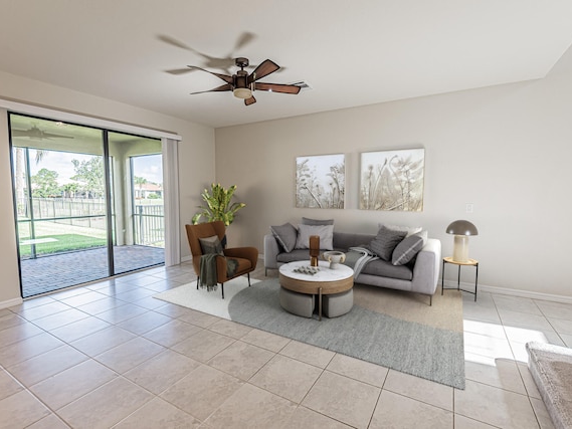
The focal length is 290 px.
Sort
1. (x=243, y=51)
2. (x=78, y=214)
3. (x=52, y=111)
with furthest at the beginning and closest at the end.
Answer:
(x=78, y=214) > (x=52, y=111) > (x=243, y=51)

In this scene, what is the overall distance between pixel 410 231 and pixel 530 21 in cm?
248

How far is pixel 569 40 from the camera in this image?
110 inches

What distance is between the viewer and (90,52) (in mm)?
2838

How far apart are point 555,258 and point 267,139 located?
184 inches

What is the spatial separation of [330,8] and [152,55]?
73.3 inches

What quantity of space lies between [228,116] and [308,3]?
11.1 ft

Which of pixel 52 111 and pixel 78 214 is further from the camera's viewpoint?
pixel 78 214

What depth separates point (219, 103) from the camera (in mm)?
4562

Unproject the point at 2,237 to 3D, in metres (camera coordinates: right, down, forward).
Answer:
(-3.46, 0.28, 3.33)

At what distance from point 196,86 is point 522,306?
498 centimetres

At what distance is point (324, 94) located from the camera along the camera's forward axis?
4.23 metres

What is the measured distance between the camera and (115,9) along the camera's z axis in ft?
7.14

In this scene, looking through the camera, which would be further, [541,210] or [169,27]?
[541,210]

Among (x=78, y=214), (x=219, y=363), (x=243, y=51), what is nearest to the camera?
(x=219, y=363)

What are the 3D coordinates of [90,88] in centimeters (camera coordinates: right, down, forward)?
(-270, -173, 384)

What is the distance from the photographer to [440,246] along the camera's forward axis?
13.9ft

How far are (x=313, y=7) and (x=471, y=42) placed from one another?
1654mm

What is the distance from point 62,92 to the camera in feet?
12.4

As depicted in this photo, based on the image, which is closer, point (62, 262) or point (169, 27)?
point (169, 27)

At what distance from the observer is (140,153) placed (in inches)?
202

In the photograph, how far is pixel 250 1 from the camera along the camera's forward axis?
2130 millimetres

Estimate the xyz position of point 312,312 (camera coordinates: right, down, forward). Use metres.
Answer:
(0.28, 1.10, 3.21)
